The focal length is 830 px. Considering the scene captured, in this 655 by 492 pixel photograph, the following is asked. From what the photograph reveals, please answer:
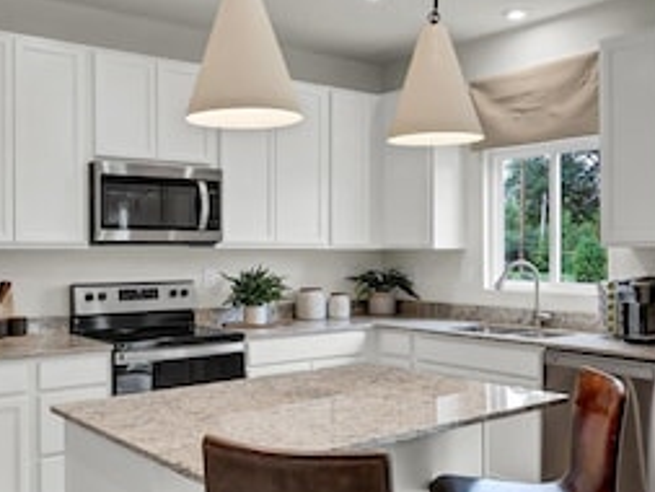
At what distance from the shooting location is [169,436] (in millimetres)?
2007

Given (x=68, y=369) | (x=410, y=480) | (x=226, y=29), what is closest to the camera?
(x=226, y=29)

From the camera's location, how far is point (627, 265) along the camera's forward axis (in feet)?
13.9

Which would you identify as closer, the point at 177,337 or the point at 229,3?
the point at 229,3

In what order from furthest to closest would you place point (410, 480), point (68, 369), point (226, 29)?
1. point (68, 369)
2. point (410, 480)
3. point (226, 29)

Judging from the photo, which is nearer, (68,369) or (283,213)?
(68,369)

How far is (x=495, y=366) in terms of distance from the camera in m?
4.15

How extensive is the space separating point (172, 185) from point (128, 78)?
1.91ft

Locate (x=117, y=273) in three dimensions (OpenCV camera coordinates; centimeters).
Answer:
(-115, 15, 454)

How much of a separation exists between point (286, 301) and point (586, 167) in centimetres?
196

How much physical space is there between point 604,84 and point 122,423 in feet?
9.23

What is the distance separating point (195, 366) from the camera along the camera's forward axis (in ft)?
13.5

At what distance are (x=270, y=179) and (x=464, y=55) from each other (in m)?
1.48

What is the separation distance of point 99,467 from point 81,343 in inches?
72.6

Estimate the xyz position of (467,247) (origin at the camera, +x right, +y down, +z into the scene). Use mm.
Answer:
(867, 7, 5204)

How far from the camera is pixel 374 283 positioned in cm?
554

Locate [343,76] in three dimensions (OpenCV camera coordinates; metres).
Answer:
(0.10, -1.14, 5.61)

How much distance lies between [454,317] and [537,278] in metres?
0.78

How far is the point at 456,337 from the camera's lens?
4.36 m

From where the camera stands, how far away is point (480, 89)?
196 inches

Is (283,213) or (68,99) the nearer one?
(68,99)

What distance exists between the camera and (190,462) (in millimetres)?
1766

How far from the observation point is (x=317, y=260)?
5.44 m
